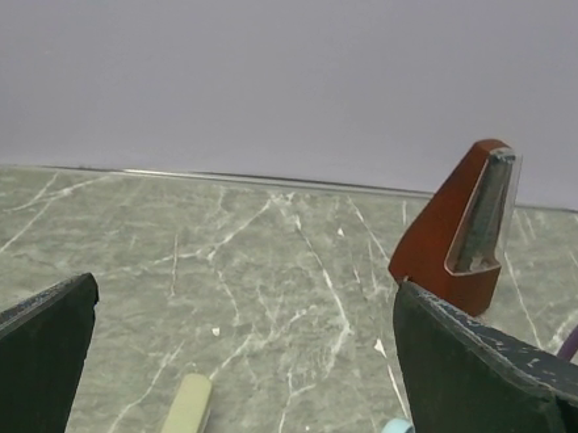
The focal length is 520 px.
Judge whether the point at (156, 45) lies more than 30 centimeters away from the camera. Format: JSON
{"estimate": true}
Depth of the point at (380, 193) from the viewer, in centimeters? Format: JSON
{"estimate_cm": 81.4}
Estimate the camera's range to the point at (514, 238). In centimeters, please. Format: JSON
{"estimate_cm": 78.6}
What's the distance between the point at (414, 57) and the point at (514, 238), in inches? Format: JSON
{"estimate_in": 12.2}
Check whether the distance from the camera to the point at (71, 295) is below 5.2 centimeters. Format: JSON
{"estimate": false}
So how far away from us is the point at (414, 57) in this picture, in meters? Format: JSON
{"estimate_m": 0.705}
